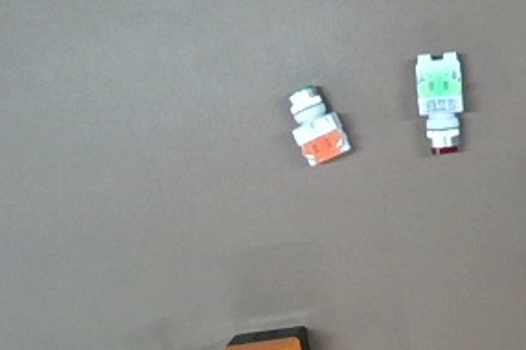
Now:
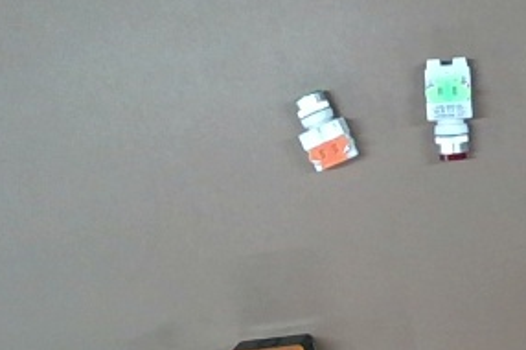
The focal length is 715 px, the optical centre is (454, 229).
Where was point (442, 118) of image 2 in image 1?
[433, 113]
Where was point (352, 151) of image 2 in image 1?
[345, 146]
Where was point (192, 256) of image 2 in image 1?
[186, 252]
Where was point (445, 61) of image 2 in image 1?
[436, 56]
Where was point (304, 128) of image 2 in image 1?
[297, 123]
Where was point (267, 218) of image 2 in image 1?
[261, 212]
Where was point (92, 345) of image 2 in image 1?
[88, 341]
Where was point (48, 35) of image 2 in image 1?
[39, 33]
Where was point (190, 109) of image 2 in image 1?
[183, 105]
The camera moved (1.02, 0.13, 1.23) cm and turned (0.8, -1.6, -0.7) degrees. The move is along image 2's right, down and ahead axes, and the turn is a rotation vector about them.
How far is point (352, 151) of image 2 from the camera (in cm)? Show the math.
Same point in image 1: (345, 146)
Lens distortion: small
Without the rotation = (345, 146) rotated by (-0.8, 1.6, 0.7) degrees = (366, 155)
Disparity in x = 366 − 352 = 14 px
Pixels from centre = 366 − 454 = -88 px
Depth = (focal length × move right − pixels from centre × move ahead) / disparity = (715 × 1.02 − (-88) × 1.23) / 14 = (729.3 − (-108.24)) / 14 = 837.54 / 14 = 59.8 cm
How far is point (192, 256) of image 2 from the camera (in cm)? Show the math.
Same point in image 1: (186, 252)
Lens distortion: small
Without the rotation = (186, 252) rotated by (-0.8, 1.6, 0.7) degrees = (208, 259)
Disparity in x = 208 − 192 = 16 px
Pixels from centre = 208 − 454 = -246 px
Depth = (focal length × move right − pixels from centre × move ahead) / disparity = (715 × 1.02 − (-246) × 1.23) / 16 = (729.3 − (-302.58)) / 16 = 1031.88 / 16 = 64.5 cm
